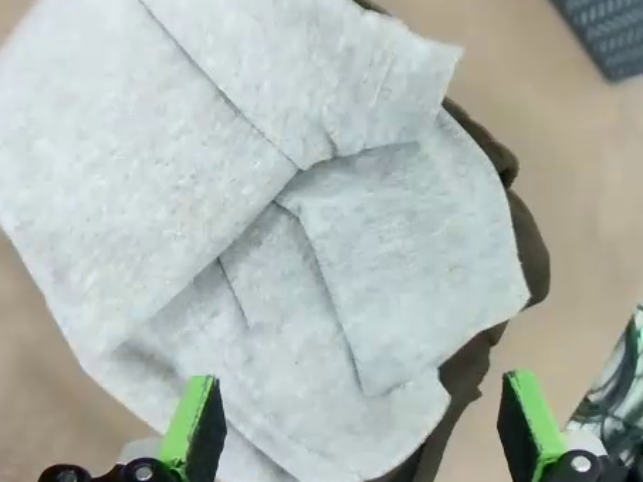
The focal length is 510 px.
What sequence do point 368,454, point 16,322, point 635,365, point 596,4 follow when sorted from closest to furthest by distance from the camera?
point 368,454, point 16,322, point 596,4, point 635,365

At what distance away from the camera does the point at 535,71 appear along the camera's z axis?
0.41 m

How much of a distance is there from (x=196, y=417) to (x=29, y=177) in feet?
0.36

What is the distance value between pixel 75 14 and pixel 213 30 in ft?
0.18

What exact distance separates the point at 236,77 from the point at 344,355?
0.11 m

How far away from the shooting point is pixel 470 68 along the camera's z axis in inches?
15.26

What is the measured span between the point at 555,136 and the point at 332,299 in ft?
1.09

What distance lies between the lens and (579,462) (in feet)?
0.28

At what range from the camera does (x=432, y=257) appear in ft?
0.63

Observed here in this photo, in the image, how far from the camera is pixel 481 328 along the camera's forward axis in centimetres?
21.4

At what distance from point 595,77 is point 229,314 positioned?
0.44 metres

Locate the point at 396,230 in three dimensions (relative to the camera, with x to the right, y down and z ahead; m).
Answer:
(0.027, -0.004, 0.185)

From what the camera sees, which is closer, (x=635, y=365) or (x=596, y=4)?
(x=596, y=4)

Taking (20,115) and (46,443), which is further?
(46,443)

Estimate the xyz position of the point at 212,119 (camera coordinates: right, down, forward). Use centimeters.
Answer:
(-3.7, -4.0, 16.6)

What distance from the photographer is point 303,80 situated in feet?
0.54

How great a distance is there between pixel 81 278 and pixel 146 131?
5.7 centimetres

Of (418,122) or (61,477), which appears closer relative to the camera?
(61,477)

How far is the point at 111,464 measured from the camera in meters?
0.30

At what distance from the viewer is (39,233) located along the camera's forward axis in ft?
0.55

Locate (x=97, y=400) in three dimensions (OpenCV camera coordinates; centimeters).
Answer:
(-14.3, 10.2, 29.5)

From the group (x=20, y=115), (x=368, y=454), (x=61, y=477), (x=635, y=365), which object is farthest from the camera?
(x=635, y=365)

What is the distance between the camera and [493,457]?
15.38 inches
